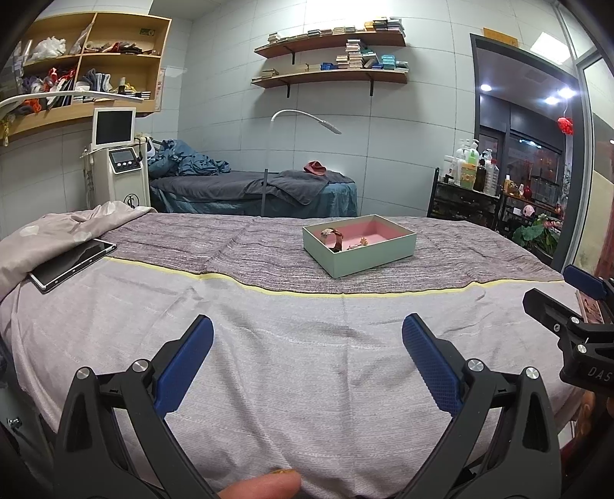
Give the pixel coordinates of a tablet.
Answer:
(72,265)

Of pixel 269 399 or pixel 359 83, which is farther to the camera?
pixel 359 83

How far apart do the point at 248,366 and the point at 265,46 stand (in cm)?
212.9

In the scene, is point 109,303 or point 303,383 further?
point 109,303

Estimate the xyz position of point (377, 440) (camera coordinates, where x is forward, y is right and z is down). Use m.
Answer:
(0.141, 0.059, 0.160)

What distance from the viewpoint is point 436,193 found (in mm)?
979

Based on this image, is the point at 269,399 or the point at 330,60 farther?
the point at 330,60

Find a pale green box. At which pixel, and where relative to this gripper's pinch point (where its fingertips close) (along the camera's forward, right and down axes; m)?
[376, 258], offset (0.299, 0.131, -0.015)

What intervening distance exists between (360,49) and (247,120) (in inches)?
47.39

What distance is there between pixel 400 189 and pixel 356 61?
942 mm

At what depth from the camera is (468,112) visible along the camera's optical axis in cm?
108.3

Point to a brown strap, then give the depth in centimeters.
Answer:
(337, 238), 50.2 centimeters

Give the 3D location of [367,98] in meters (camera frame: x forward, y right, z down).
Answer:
(1.385, 0.434, -1.057)

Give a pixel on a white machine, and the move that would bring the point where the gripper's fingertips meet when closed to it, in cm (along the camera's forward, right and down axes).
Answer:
(117,165), offset (90.1, -115.3, -53.9)

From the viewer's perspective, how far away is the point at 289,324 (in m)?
0.28

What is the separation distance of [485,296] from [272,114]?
2.00 metres

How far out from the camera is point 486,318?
9.95 inches

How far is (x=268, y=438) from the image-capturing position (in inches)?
5.74

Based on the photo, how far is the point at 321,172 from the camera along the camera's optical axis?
3.931 feet

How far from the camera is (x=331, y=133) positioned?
5.263 feet

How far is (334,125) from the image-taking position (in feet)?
5.16
